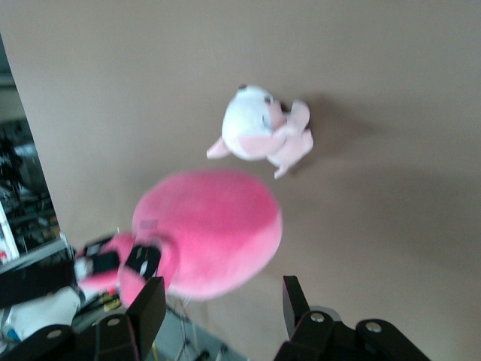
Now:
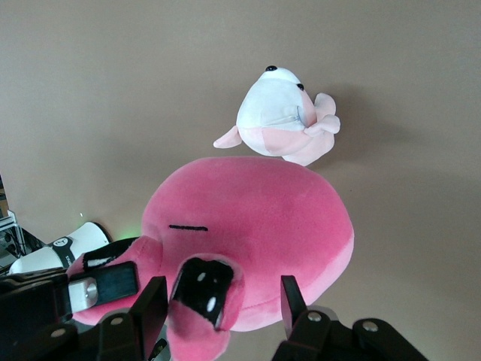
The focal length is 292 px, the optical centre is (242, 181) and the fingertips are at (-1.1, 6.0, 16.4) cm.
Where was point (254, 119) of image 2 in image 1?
[232, 131]
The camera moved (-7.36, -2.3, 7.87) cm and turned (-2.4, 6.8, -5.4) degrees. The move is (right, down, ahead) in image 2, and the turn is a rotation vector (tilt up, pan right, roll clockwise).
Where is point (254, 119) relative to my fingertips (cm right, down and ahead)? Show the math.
Same point in image 1: (232, 131)
Lens distortion: small
With the camera's turn undone = (232, 131) rotated by (2.4, -6.8, 5.4) degrees = (202, 115)
Disparity in x = 202 - 254 = -52 px
Pixels from centre = 202 - 242 = -40 px
Depth = (focal length * move right - pixels from centre * move ahead) / disparity = (292 * (-7.36) - (-40) * 7.87) / (-52) = (-2149.12 - (-314.8)) / (-52) = -1834.32 / (-52) = 35.3 cm
Right of the camera = (x - centre x) * depth / focal length = (254 - 242) * 35.3 / 292 = 1.5 cm
Down from the camera = (y - centre y) * depth / focal length = (119 - 181) * 35.3 / 292 = -7.5 cm
From the fingertips = (right, down, depth) - fingertips = (1.5, -7.5, 35.3) - (-1.1, 6.0, 16.4) = (2.6, -13.5, 18.9) cm
Between the fingers? no
